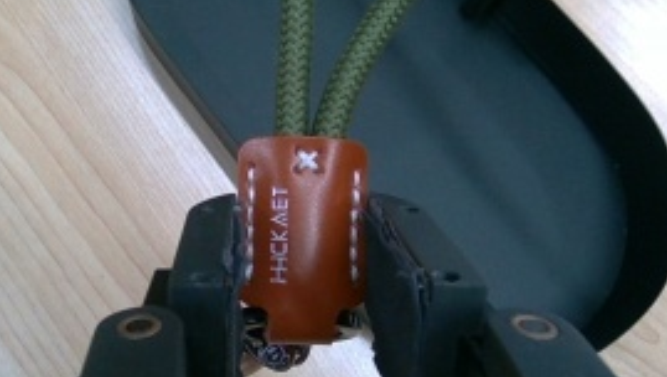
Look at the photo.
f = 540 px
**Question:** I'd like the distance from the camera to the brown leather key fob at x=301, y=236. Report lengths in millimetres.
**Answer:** About 96 millimetres.

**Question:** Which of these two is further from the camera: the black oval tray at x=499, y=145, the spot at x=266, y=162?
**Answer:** The black oval tray at x=499, y=145.

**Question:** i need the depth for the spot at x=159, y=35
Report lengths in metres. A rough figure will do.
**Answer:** About 0.25 metres.

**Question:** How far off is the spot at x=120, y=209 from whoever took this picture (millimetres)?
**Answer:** About 231 millimetres.

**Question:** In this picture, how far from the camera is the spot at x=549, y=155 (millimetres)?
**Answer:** About 273 millimetres.

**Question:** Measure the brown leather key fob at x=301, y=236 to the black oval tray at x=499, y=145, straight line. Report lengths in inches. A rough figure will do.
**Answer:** About 8 inches.

